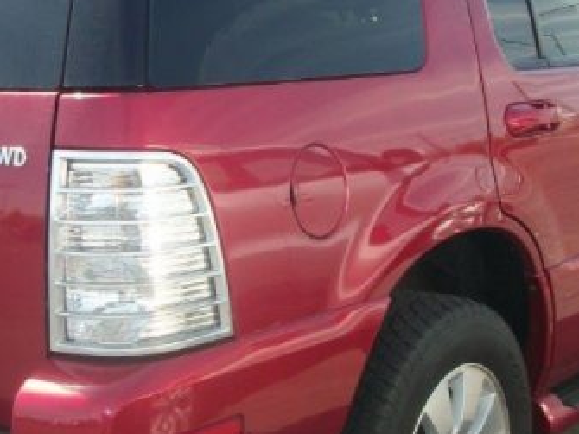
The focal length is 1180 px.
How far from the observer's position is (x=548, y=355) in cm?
337

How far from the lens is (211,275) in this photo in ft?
7.23

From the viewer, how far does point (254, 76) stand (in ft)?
7.79

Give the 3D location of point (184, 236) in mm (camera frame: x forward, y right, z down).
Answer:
(2175, -195, 35)

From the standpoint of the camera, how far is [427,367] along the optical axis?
107 inches

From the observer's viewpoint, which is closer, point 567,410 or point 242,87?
point 242,87

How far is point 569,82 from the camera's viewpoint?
3.38 m

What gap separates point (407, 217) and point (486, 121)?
466mm

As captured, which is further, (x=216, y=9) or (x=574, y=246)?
(x=574, y=246)

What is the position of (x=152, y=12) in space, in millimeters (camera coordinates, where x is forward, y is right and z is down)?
(2215, -258, -385)

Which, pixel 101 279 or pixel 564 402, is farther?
pixel 564 402

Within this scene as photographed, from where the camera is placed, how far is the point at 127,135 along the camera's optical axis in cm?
212

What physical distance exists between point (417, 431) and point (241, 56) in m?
1.02

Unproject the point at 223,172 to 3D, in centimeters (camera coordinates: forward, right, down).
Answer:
(223, -12, -9)

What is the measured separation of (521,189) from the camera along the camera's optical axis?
310 cm

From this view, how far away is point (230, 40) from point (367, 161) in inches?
16.6

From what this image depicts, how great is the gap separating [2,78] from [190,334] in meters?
0.61

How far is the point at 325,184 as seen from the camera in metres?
2.45

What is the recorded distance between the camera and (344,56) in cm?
262

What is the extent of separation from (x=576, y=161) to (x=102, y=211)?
5.55ft

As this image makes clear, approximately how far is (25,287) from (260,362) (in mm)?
473
